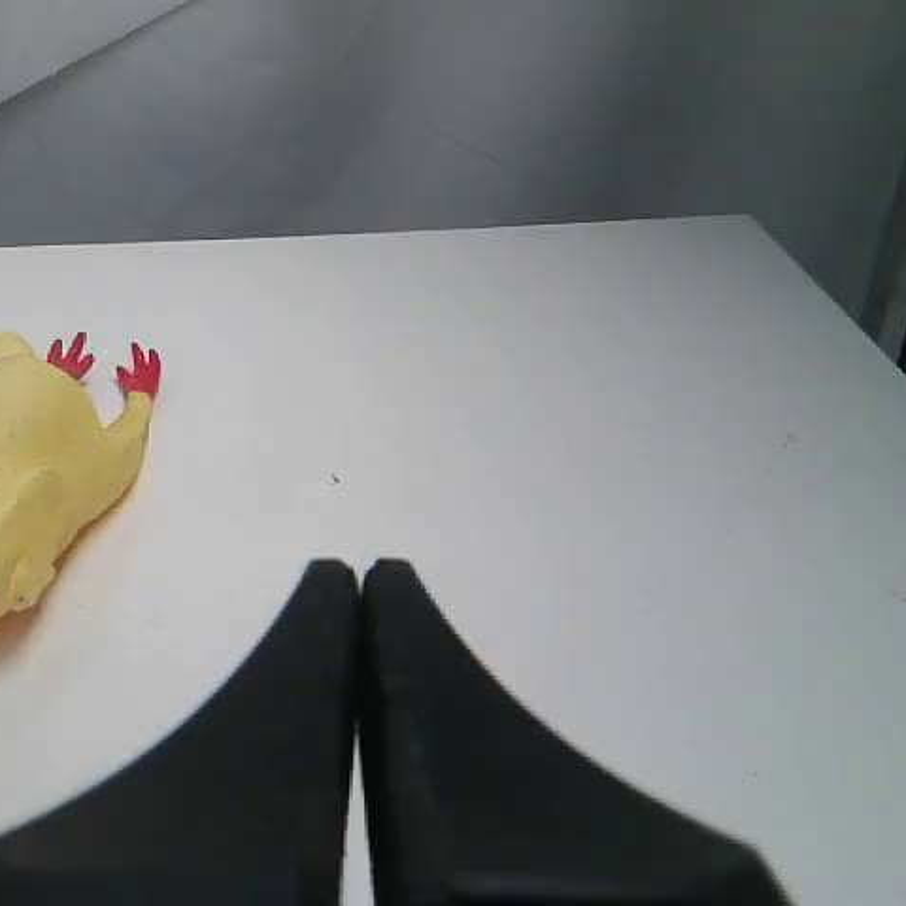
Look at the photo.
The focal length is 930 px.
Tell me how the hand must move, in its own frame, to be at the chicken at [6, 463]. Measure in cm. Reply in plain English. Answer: Measured from the fingertips in the tool frame, the chicken at [6, 463] lies 12.8 cm to the left, 6.7 cm down and 22.6 cm forward.
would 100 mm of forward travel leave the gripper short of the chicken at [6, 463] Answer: yes
